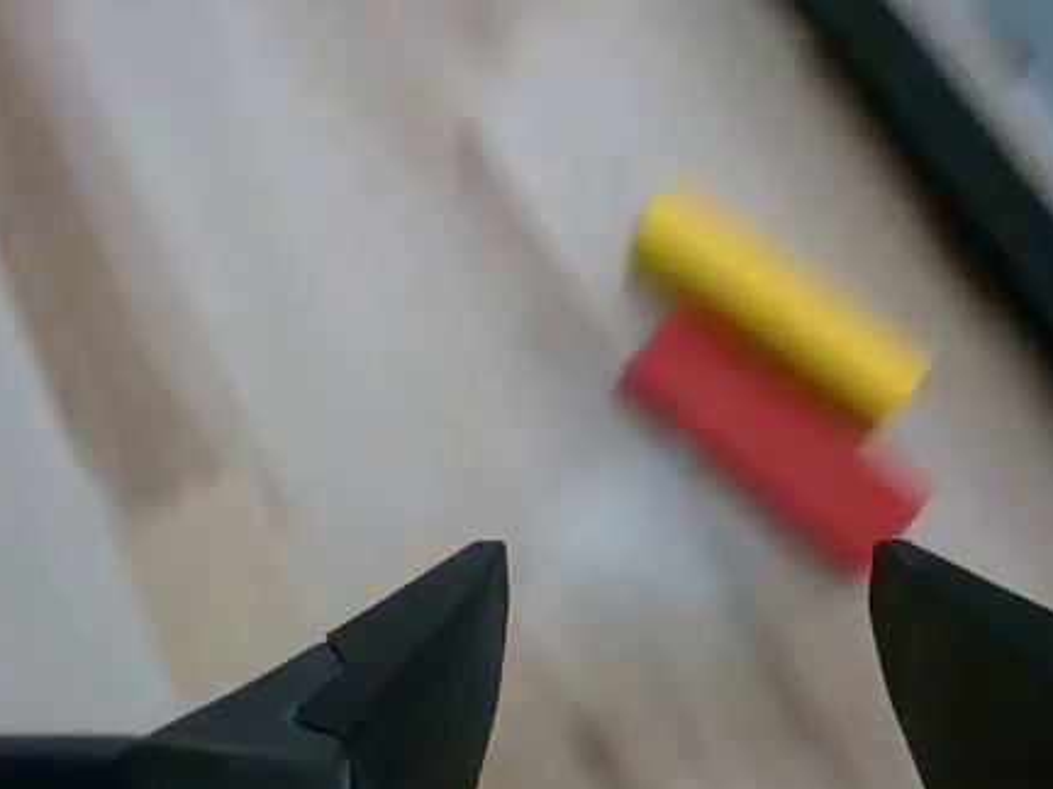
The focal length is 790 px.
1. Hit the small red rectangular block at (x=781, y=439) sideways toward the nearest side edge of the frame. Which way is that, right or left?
Right
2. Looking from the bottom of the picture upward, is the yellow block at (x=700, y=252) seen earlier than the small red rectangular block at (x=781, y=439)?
No
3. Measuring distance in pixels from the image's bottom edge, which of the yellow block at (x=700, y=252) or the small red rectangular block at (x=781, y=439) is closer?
The small red rectangular block
